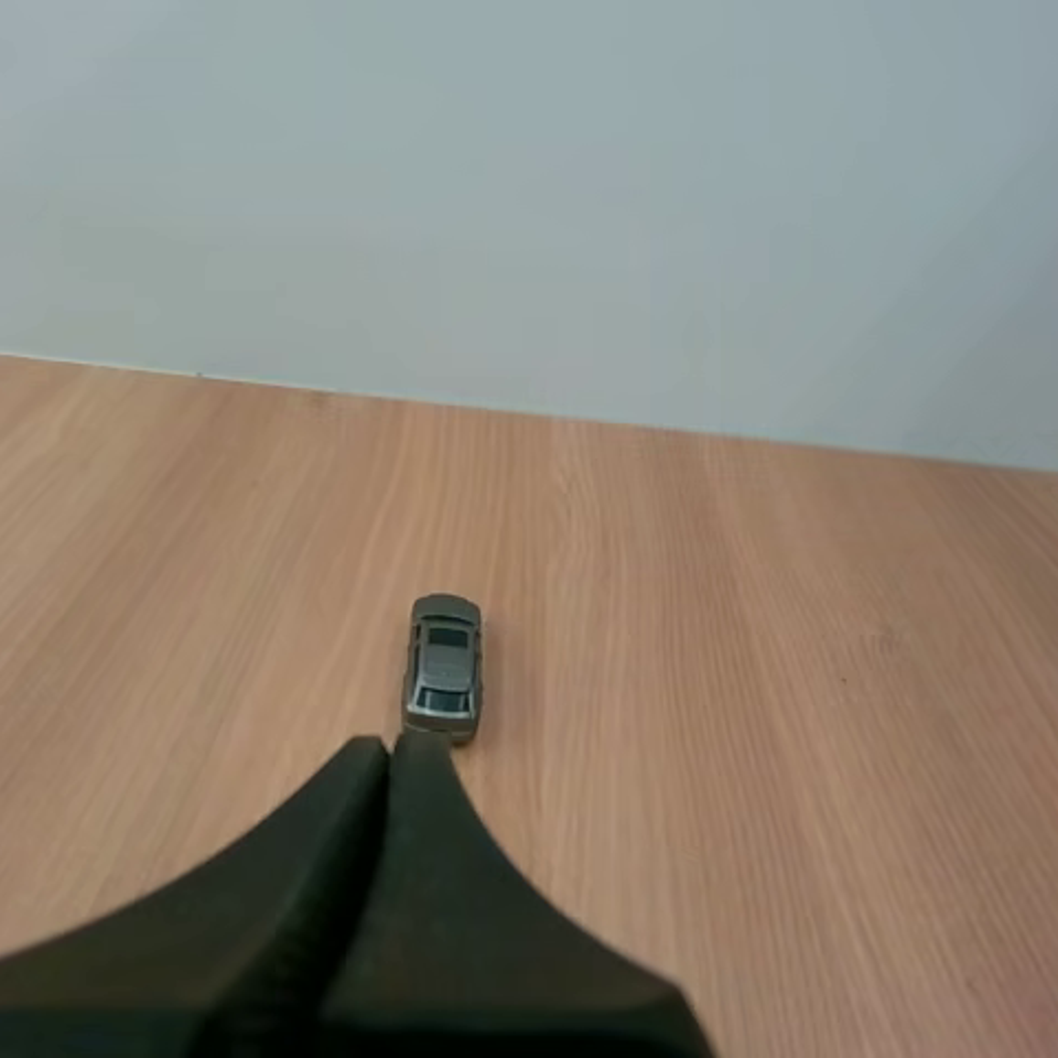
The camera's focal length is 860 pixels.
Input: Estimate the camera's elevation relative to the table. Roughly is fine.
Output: The camera is at 9 in.
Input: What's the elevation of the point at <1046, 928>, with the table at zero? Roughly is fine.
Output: Its height is 0 in.
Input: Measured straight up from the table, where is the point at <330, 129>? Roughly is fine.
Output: It's 5 in up.
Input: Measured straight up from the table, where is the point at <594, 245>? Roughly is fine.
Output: It's 4 in up.
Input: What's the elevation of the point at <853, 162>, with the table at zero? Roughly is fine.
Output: Its height is 6 in.
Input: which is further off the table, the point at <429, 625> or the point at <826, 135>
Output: The point at <826, 135> is higher.
